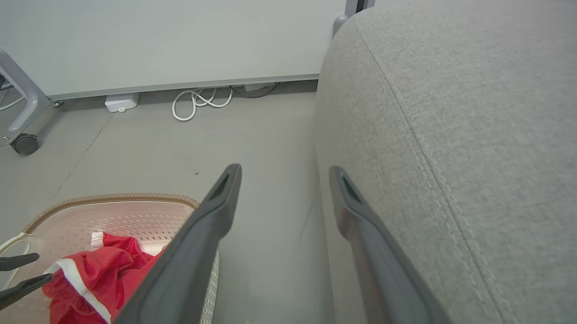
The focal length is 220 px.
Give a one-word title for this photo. Laundry
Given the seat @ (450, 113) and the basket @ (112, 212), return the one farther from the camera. The basket
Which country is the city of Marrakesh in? Marrakesh is in Morocco.
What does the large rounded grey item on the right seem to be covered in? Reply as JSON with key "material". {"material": "fabric"}
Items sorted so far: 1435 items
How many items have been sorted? 1435 items
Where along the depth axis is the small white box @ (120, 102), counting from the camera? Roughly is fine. 709 millimetres
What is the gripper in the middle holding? nothing
